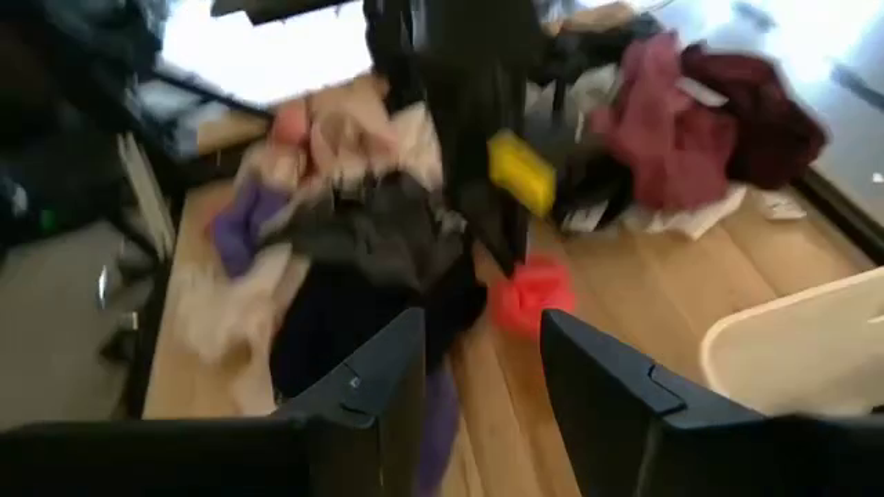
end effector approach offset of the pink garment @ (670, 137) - 336 millimetres
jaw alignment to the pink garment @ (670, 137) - right by 197 millimetres / up by 6 millimetres
